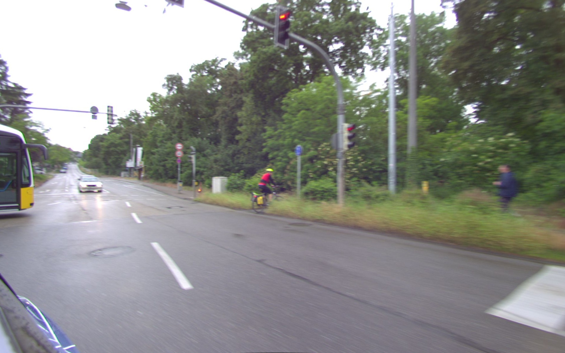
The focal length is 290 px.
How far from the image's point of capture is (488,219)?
605 cm

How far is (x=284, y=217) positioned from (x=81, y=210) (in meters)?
8.34

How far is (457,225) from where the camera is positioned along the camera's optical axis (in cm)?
649

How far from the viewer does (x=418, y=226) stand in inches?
280

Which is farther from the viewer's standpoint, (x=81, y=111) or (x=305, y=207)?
(x=81, y=111)

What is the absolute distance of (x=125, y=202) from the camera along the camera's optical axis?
1571 centimetres

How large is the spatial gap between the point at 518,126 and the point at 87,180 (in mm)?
32888

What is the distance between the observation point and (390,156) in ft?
57.9

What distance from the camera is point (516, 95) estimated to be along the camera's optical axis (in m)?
14.7

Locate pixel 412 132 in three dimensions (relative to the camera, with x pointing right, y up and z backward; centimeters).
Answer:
(802, 252, -1757)

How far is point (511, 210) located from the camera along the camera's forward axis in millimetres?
6333

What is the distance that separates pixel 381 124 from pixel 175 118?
107ft

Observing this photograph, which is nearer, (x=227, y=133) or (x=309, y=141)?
(x=309, y=141)

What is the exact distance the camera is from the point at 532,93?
1317 cm

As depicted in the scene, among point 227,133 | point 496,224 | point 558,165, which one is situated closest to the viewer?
point 496,224

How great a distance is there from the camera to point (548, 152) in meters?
13.7

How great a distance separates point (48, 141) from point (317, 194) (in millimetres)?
42785

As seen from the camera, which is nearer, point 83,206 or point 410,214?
point 410,214

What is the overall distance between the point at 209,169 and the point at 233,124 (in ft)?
18.1

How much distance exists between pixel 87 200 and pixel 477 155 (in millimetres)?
20593

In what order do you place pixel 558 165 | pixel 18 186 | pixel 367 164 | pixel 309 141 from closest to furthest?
pixel 18 186, pixel 558 165, pixel 367 164, pixel 309 141

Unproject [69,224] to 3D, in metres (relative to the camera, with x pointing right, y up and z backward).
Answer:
(-5.94, -1.36, -8.38)

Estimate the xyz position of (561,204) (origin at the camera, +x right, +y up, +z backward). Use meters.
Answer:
(9.76, -0.96, -10.10)
